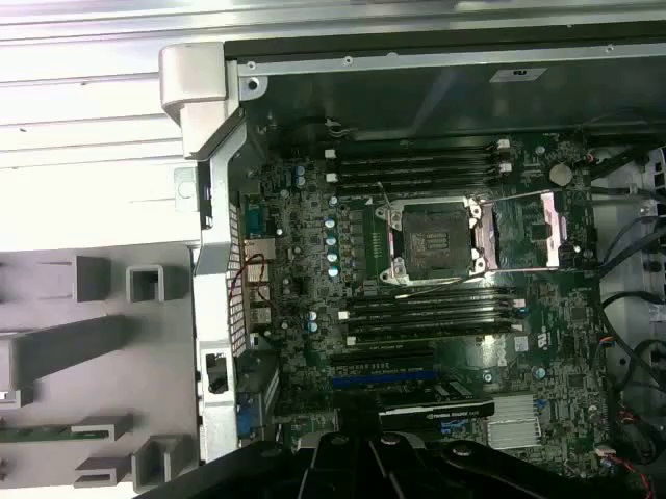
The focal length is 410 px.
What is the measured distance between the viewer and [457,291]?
0.36 meters

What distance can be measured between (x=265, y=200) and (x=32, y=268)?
21.8 centimetres

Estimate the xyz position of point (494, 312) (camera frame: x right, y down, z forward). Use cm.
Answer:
(14.0, 5.0, 35.5)

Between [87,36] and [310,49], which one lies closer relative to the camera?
[310,49]

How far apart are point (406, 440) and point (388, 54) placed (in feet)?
0.60

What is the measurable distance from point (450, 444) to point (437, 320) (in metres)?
0.25

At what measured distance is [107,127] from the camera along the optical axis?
0.38 metres

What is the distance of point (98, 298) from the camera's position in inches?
13.91

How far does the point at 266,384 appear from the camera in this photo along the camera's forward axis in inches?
10.95

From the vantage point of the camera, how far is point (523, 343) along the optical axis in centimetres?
35.9

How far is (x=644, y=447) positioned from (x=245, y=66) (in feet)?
1.42

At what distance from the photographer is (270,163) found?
36.2cm

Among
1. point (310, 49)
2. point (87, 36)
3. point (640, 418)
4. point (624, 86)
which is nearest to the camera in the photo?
point (310, 49)

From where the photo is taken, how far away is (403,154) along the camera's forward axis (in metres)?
0.36

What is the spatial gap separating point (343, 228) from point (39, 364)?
0.777 ft

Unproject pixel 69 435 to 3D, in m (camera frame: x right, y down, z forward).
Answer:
(-0.219, 0.150, 0.338)

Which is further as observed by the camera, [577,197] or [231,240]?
[577,197]

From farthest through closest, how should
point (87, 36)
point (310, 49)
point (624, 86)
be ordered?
point (87, 36) > point (624, 86) > point (310, 49)

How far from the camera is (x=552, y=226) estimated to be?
1.014 ft

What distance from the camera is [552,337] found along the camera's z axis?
360mm

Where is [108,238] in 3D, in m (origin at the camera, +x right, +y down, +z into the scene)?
(-0.203, -0.014, 0.370)

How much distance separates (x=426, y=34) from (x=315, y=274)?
0.21 metres

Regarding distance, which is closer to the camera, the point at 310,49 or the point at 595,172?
the point at 310,49
